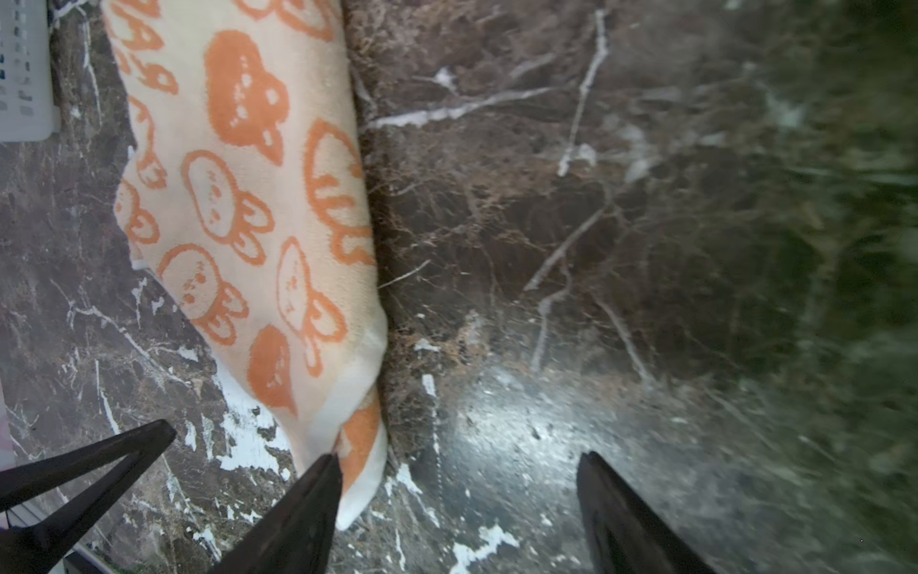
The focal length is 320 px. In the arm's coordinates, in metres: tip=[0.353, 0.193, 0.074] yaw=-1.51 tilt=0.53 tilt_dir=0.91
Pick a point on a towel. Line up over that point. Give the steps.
Towel: pixel (244, 216)
Where the gripper would land: (506, 386)
Gap right in the picture ≈ -0.143 m
Gap up in the picture ≈ 0.076 m
Picture right, in the arm's axes = (cos(yaw), sin(yaw)) = (cos(-1.51), sin(-1.51)) = (0.061, -0.998)
Picture up, in the arm's axes = (-sin(yaw), cos(yaw)) = (0.998, 0.061)
Move = gap right · picture right + gap up · picture up = -0.143 · (0.061, -0.998) + 0.076 · (0.998, 0.061) = (0.067, 0.147) m
Target = tip + move = (0.353, 0.193) + (0.067, 0.147) = (0.420, 0.340) m
Distance to move = √(0.067² + 0.147²) = 0.162 m
Lined up to begin with (within 0.02 m)? 0.162 ≥ 0.02, so no
